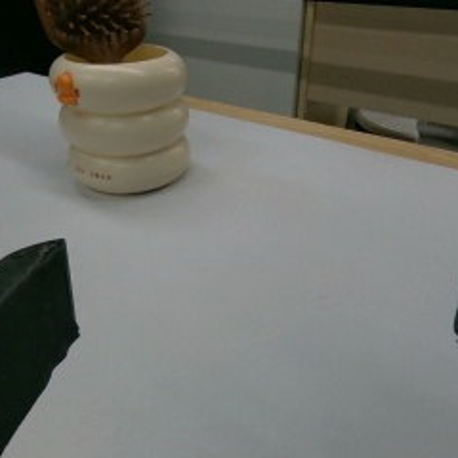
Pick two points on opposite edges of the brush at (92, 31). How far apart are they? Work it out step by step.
True size ≈ 7.4 cm
Opposite edges: (44, 31), (145, 31)
Size in the image = 145 − 44 = 101 px
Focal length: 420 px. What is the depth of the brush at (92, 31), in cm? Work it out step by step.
Depth = focal length × true size / size in the image = 420 × 7.4 / 101 = 30.8 cm
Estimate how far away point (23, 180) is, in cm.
35.8
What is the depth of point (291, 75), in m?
1.467
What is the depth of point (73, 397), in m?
0.184
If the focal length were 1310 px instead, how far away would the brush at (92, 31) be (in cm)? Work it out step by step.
Depth = focal length × true size / size in the image = 1310 × 7.4 / 101 = 96.0 cm
